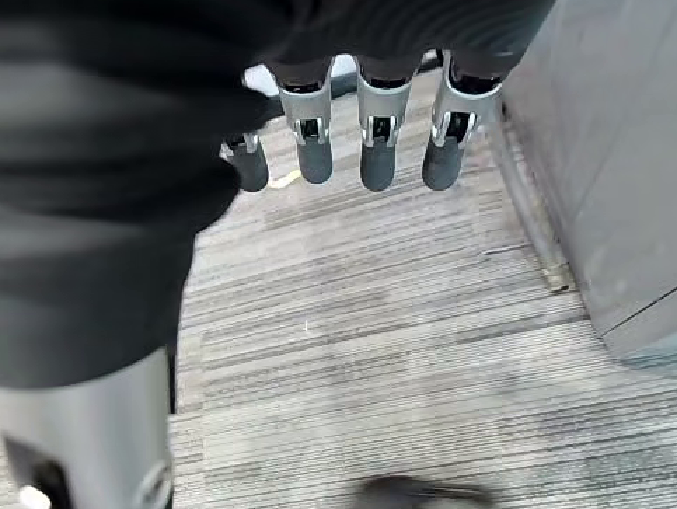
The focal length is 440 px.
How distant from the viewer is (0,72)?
0.05 meters

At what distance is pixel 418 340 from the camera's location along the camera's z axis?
1.832 feet

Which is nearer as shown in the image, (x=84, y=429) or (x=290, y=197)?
(x=84, y=429)

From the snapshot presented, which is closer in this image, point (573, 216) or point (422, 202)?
point (573, 216)

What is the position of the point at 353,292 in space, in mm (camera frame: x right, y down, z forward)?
(22, 53, 605)

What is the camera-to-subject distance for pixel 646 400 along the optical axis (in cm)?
45.9

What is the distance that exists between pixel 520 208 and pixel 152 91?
0.58 m

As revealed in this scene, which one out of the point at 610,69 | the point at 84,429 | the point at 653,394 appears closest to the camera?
the point at 84,429

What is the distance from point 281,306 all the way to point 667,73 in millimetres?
499

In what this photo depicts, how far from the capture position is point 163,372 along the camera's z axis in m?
0.07

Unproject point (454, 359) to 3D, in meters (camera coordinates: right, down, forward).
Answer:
(0.143, 0.129, 0.536)

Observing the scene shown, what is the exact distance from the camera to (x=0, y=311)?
0.05 m

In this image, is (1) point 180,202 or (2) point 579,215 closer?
(1) point 180,202

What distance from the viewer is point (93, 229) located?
0.05 meters

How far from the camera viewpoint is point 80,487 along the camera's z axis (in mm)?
63

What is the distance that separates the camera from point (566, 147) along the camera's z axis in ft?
1.66

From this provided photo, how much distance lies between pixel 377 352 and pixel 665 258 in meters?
0.33

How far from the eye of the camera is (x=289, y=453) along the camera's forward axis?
1.867 feet

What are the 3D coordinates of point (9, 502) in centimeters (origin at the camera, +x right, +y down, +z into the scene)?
(-50.6, 38.2, 68.6)

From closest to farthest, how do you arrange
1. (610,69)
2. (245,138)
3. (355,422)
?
(245,138)
(610,69)
(355,422)

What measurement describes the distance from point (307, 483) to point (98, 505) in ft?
1.79

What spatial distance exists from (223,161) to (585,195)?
0.53 m

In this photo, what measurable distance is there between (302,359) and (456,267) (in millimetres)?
241
